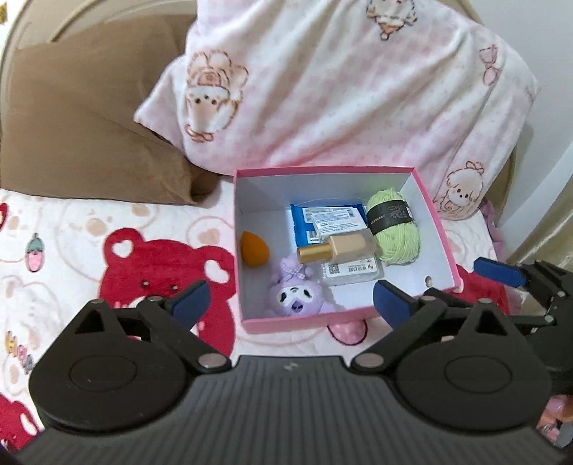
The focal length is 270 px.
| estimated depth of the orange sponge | 378 mm. |
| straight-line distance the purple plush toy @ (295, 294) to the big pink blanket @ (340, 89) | 296 mm. |
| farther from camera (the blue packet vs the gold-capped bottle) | The blue packet. |
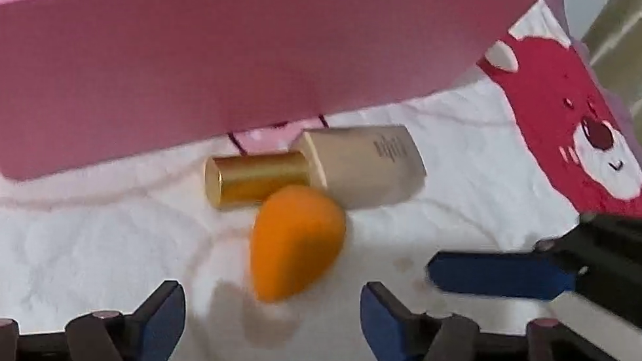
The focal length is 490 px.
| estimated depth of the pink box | 185 mm. |
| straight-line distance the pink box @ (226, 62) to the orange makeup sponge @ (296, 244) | 78 mm. |
